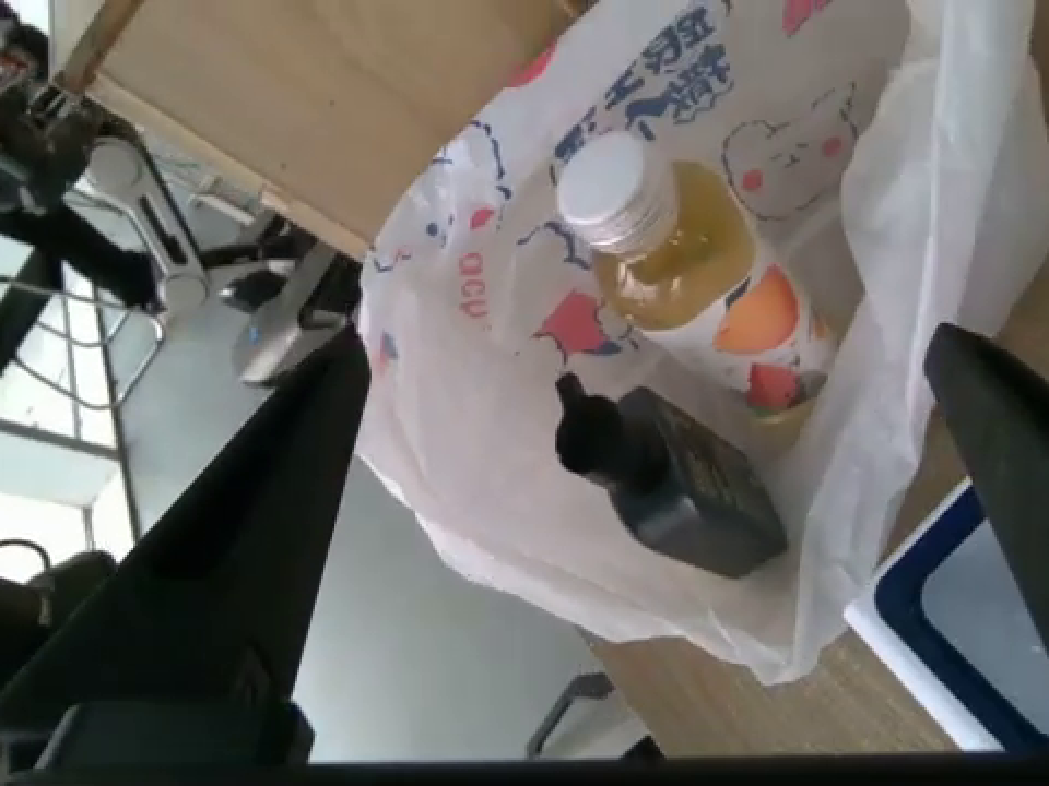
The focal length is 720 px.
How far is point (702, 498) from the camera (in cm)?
27.9
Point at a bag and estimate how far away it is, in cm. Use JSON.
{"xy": [936, 221], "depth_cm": 25.3}
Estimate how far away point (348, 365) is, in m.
0.114
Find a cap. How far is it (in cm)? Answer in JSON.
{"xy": [617, 188], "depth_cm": 24.5}
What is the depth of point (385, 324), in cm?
30.5
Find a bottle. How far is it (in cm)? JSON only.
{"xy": [689, 498], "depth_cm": 27.2}
